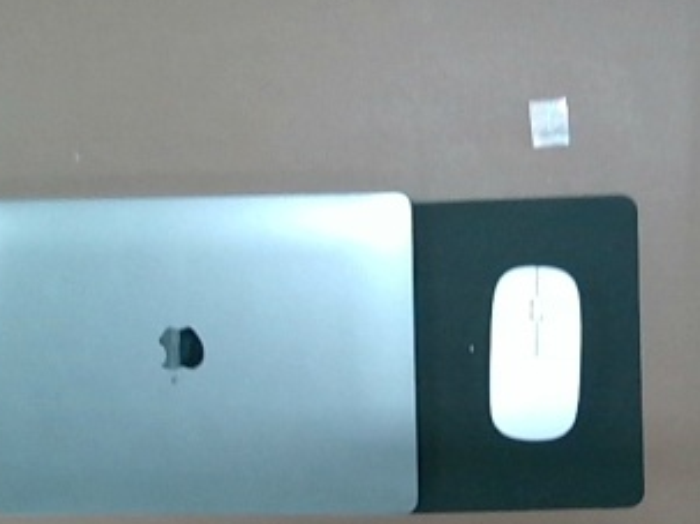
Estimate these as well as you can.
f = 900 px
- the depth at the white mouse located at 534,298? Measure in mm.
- 586 millimeters.
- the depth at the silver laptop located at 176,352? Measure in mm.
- 587 millimeters.
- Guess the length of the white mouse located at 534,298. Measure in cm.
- 11.4 centimeters.
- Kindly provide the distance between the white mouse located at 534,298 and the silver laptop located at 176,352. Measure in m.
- 0.237 meters.
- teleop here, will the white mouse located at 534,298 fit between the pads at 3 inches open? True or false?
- True.
